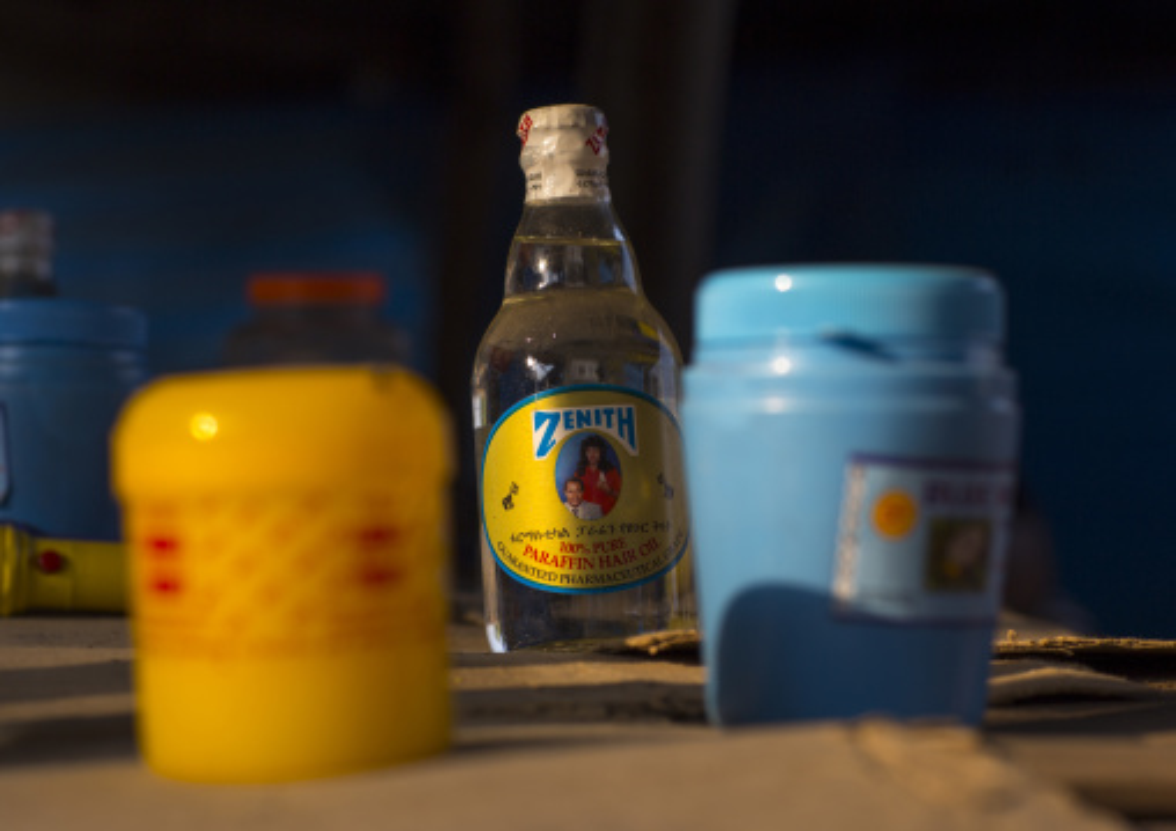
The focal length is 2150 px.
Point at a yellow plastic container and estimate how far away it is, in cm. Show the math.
Location: (285, 572)
Endpoints: (285, 369), (290, 776)
Apparent size = √((290 − 285)² + (776 − 369)²) = 407 px
Real size ≈ 10.5 cm
Depth = focal length × real size ÷ apparent size = 2150 × 10.5 ÷ 407 = 55.5 cm
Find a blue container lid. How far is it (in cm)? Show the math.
Location: (848, 302)
Endpoints: (695, 304), (1003, 302)
Apparent size = √((1003 − 695)² + (304 − 302)²) = 308 px
Real size ≈ 8.3 cm
Depth = focal length × real size ÷ apparent size = 2150 × 8.3 ÷ 308 = 57.9 cm
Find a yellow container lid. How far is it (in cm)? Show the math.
Location: (281, 431)
Endpoints: (114, 440), (450, 424)
Apparent size = √((450 − 114)² + (440 − 424)²) = 336 px
Real size ≈ 8.6 cm
Depth = focal length × real size ÷ apparent size = 2150 × 8.6 ÷ 336 = 55.0 cm
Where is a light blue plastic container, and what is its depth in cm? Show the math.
Location: (850, 487)
Endpoints: (846, 714), (855, 265)
Apparent size = √((855 − 846)² + (714 − 265)²) = 449 px
Real size ≈ 12.1 cm
Depth = focal length × real size ÷ apparent size = 2150 × 12.1 ÷ 449 = 57.9 cm
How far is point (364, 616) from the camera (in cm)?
55.4
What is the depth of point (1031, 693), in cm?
67.8
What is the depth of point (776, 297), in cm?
58.4
